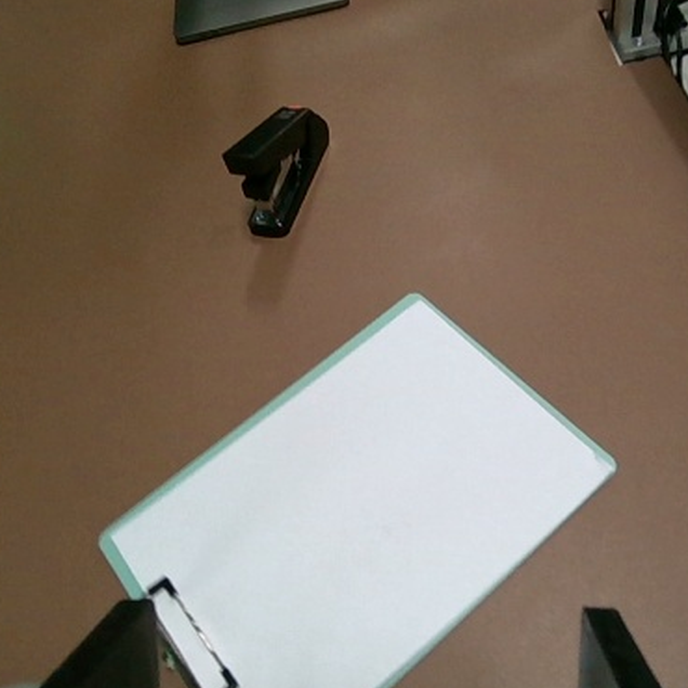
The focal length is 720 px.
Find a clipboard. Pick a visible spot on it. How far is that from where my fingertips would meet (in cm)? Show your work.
Where the fingertips would meet: at (375, 622), depth ~ 16.4 cm
Clipboard: at (330, 542), depth ~ 49.6 cm
Ahead = object depth - fingertip depth = 49.6 - 16.4 = 33.2 cm
Right of the fingertips ~ -5.3 cm
Down from the fingertips ~ 6.6 cm
Distance = sqrt(ahead**2 + right**2 + down**2) = sqrt(33.2**2 + (-5.3)**2 + 6.6**2) = 34.3 cm
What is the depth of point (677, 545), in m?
0.465
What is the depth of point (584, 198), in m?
0.637
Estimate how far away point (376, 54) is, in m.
0.788
